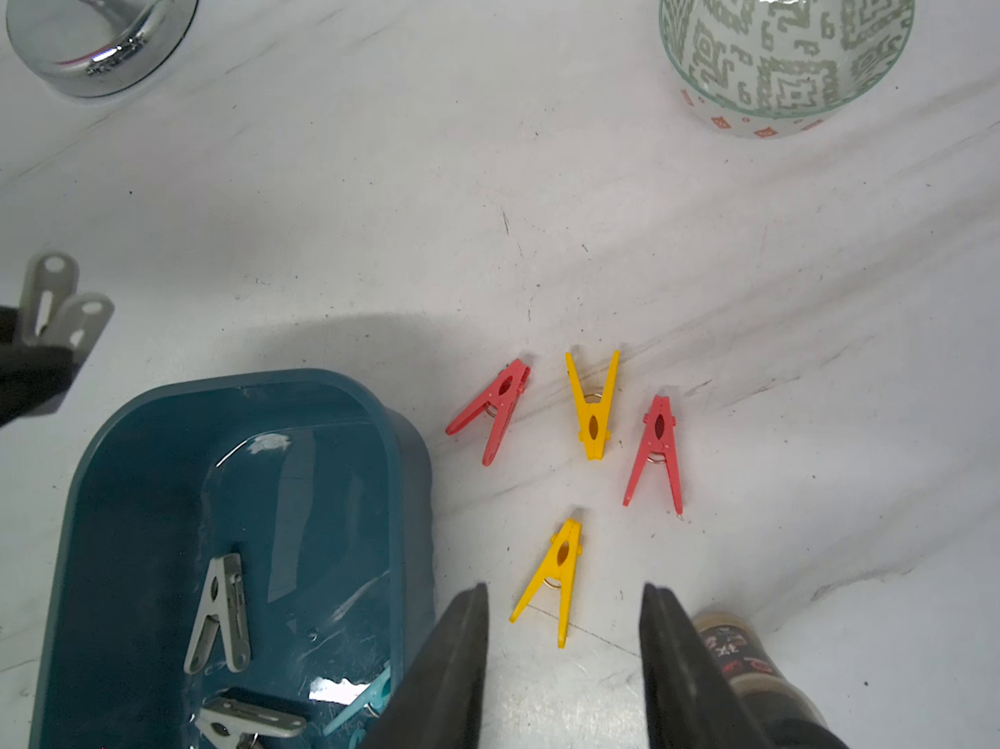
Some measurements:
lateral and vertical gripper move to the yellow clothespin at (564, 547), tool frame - 0.2 centimeters left and 10.2 centimeters down
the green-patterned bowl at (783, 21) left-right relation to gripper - right
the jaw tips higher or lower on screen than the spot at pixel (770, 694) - higher
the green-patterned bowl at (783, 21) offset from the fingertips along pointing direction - 26.2 centimeters
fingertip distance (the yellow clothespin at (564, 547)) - 14.9 centimeters
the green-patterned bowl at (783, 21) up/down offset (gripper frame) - 13.0 centimeters up
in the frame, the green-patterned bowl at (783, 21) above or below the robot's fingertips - above
